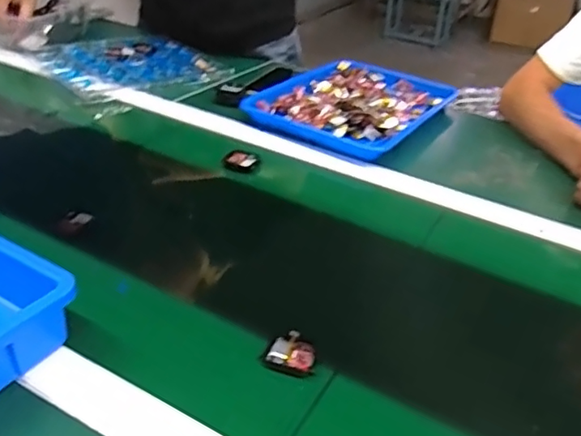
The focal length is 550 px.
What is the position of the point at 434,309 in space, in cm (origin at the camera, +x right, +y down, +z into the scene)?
(32.8, 20.9, 124.0)

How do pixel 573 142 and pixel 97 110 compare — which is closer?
pixel 573 142

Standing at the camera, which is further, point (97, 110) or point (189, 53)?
point (189, 53)

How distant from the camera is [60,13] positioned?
1037mm

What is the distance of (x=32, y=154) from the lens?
1.385 metres

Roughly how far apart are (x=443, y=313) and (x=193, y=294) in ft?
2.002

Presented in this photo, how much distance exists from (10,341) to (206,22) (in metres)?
0.758

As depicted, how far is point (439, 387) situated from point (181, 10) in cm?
95.0

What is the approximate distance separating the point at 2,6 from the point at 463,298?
106.0 centimetres

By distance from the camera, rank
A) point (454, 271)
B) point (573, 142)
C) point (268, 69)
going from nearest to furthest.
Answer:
1. point (573, 142)
2. point (268, 69)
3. point (454, 271)

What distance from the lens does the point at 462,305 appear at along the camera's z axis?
3.963ft

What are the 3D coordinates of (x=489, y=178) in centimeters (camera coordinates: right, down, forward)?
(26.4, -5.2, 71.9)

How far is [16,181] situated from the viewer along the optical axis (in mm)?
1401

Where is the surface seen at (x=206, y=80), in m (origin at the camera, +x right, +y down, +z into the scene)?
(-0.139, -0.228, 0.928)

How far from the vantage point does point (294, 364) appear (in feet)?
1.475

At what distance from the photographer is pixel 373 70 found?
0.969 m

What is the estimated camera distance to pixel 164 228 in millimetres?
1323

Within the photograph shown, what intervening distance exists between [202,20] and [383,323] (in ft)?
2.528

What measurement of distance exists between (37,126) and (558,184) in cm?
106.9

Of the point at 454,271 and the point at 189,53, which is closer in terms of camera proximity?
the point at 189,53

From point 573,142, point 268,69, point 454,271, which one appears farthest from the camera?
point 454,271

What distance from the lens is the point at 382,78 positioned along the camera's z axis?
950 mm

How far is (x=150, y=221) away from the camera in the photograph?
132.3 cm
